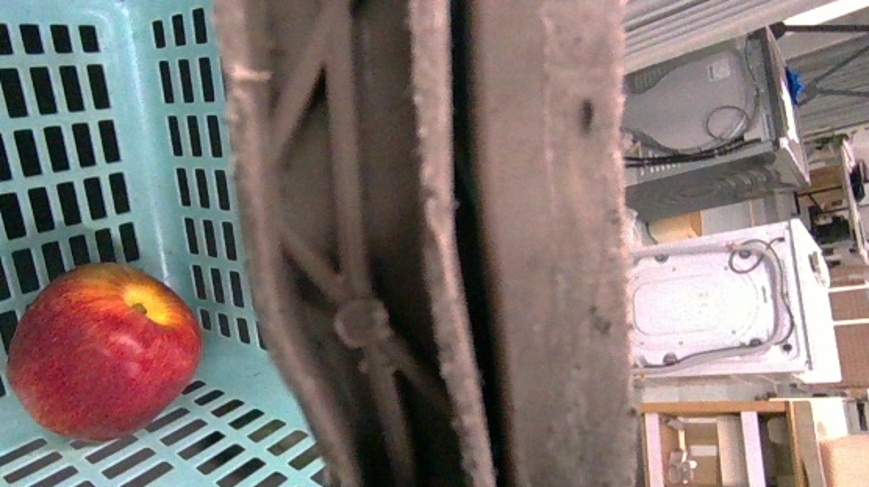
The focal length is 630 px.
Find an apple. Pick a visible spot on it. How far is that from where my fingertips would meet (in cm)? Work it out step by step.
Where the fingertips would meet: pixel (449, 414), depth ≈ 10.2 cm
Apple: pixel (105, 348), depth ≈ 24.2 cm
Forward = object depth − fingertip depth = 24.2 − 10.2 = 14.0 cm
Right of the fingertips ≈ -12.1 cm
Down from the fingertips ≈ 0.4 cm
Straight-line distance = √(forward² + right² + down²) = √(14.0² + (-12.1)² + 0.4²) = 18.5 cm
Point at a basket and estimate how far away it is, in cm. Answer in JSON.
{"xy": [63, 142], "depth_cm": 29.3}
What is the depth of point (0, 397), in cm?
29.3
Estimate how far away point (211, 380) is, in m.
0.329
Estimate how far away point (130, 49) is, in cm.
30.5
